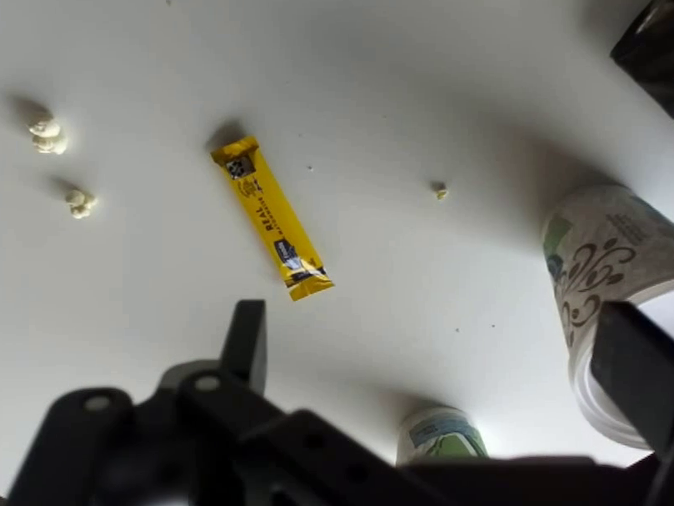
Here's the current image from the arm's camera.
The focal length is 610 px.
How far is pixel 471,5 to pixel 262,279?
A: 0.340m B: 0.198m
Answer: B: 0.198m
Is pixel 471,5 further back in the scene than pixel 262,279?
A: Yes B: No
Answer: B: No
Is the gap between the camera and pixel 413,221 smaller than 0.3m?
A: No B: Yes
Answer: A: No
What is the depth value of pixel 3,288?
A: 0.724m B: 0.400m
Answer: B: 0.400m
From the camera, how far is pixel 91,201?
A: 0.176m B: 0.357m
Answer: B: 0.357m
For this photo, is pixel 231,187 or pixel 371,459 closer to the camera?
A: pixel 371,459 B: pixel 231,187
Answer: A: pixel 371,459
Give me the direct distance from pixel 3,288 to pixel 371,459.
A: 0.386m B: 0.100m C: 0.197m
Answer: A: 0.386m
